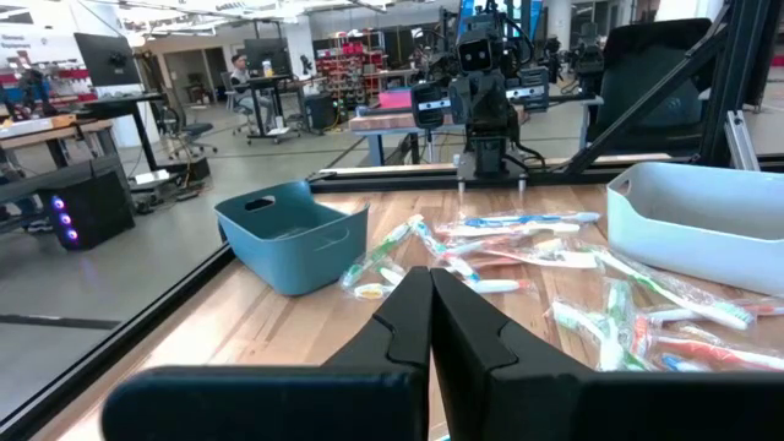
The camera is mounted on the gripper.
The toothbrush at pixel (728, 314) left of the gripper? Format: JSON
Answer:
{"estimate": false}
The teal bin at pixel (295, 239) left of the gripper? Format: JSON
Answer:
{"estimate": true}
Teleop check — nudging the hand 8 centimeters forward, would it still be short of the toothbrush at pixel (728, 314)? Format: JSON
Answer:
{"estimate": true}
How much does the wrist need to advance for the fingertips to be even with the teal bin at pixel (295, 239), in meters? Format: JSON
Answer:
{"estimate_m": 0.294}
